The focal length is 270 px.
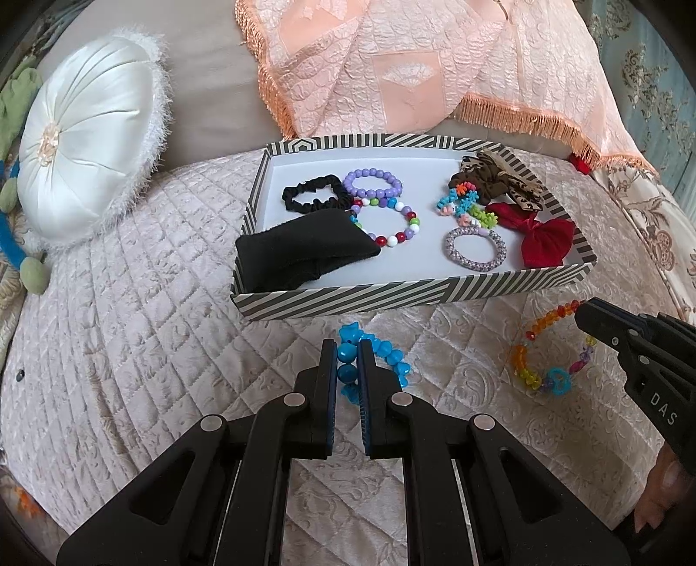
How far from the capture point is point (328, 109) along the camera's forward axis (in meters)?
0.352

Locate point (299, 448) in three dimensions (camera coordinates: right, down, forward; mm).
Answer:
(-13, 48, 68)

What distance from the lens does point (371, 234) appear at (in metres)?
0.230

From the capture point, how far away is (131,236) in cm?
26.7

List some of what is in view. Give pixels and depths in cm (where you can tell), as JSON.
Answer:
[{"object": "red bow", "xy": [544, 235], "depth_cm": 21.2}, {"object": "black scrunchie", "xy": [312, 193]}, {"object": "striped tray", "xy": [391, 295], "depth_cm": 17.7}, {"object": "blue bead bracelet", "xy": [386, 355]}, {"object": "peach fringed blanket", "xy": [413, 73], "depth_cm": 29.3}, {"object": "white round cushion", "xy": [86, 147]}]

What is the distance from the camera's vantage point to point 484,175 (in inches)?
10.59

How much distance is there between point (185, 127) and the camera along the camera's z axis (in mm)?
355

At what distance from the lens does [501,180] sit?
10.12 inches

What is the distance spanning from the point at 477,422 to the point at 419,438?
2.0 cm

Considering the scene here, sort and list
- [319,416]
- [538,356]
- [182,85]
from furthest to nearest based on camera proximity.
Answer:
1. [182,85]
2. [538,356]
3. [319,416]

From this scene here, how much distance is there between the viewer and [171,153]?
0.384 meters

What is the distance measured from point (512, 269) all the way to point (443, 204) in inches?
3.66

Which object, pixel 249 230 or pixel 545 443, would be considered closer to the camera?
pixel 545 443

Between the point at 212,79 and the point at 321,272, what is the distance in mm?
392

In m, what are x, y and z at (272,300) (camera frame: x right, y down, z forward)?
(-0.046, 0.010, 0.170)

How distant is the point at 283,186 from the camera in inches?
11.38

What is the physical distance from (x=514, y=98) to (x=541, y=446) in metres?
0.483
